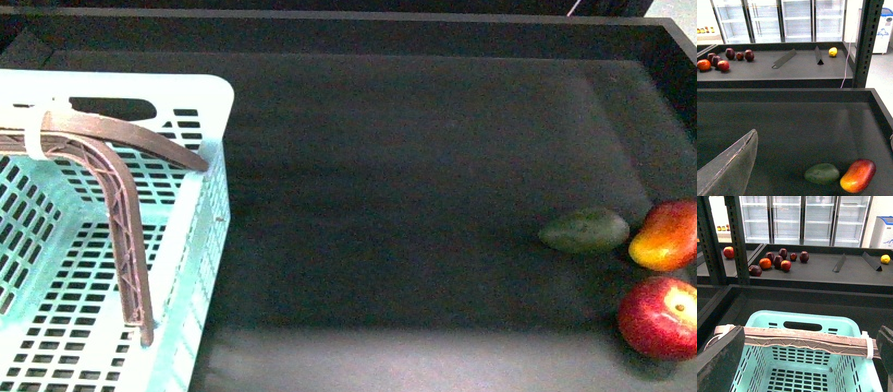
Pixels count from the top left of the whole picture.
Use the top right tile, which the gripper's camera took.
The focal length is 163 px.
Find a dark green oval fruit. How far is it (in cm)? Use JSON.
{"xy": [822, 174], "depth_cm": 45.3}
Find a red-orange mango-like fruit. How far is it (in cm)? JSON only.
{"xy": [858, 175], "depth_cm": 44.2}
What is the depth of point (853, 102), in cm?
81.6
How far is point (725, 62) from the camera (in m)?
1.13
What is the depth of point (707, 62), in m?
1.17
